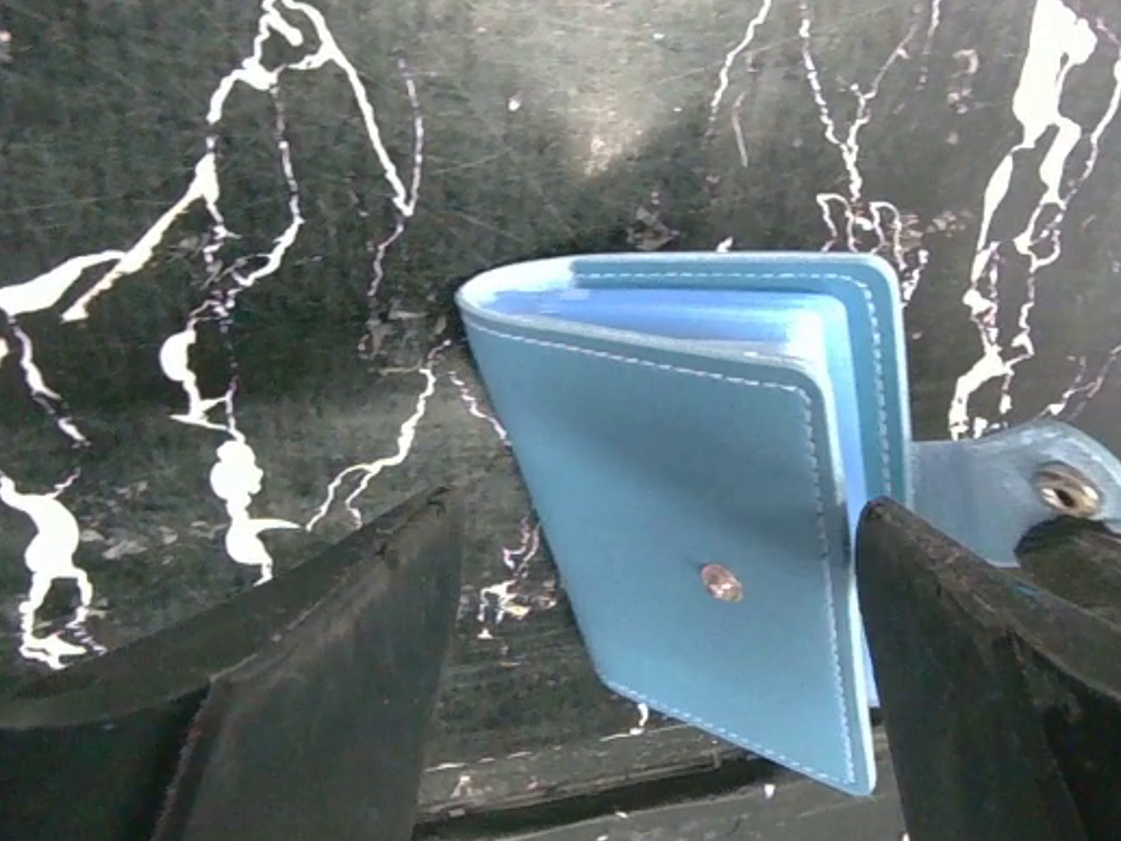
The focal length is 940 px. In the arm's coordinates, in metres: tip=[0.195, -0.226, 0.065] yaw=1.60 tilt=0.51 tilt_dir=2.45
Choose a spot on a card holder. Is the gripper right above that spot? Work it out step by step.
Card holder: at (687, 463)
Where the gripper would land: (615, 452)
Error right in the picture ≈ 0.010 m
Error up in the picture ≈ 0.003 m
Picture right, in the arm's axes = (cos(yaw), sin(yaw)) = (cos(1.60), sin(1.60)) = (-0.029, 1.000)
Picture up, in the arm's axes = (-sin(yaw), cos(yaw)) = (-1.000, -0.029)
Move = error right × picture right + error up × picture up = 0.010 × (-0.029, 1.000) + 0.003 × (-1.000, -0.029) = (-0.003, 0.010) m
New position = tip + move = (0.195, -0.226) + (-0.003, 0.010) = (0.192, -0.216) m
Length of the move = √((-0.003)² + 0.010²) = 0.010 m
Lined up (within 0.02 m)? 0.010 < 0.02, so yes
